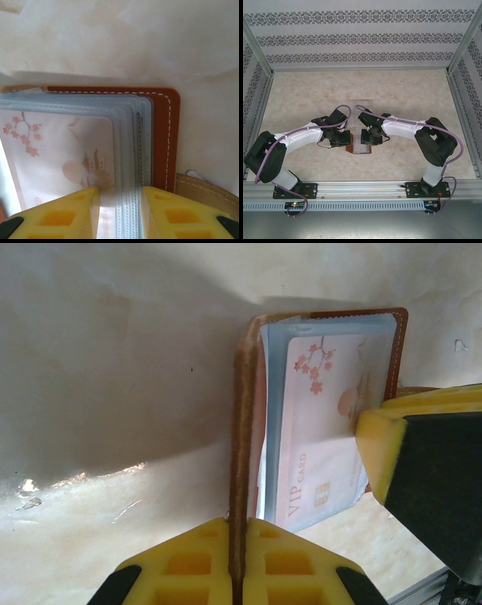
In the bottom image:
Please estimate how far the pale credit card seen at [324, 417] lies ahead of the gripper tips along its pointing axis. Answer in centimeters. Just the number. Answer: 4.7
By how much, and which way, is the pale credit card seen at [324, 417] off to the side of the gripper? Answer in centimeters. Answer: right: 3.7
